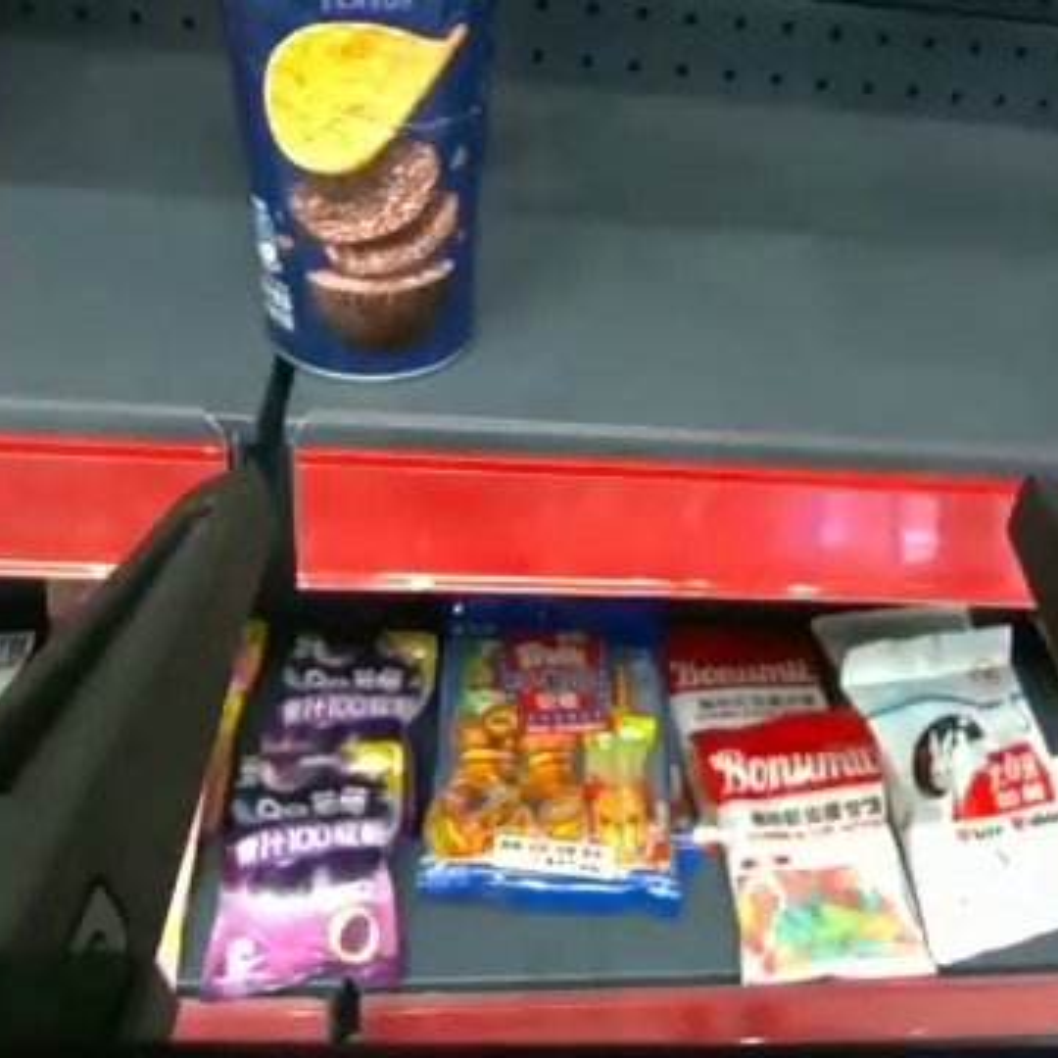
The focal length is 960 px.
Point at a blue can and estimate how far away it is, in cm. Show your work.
Location: (360, 177)
Opposite edges: (251, 191), (477, 191)
Size in the image = 477 - 251 = 226 px
Real size ≈ 5.9 cm
Depth = focal length * real size / size in the image = 960 * 5.9 / 226 = 25.1 cm
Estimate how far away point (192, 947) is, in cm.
55.2
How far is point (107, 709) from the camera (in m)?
0.085
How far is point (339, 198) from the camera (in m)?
0.247
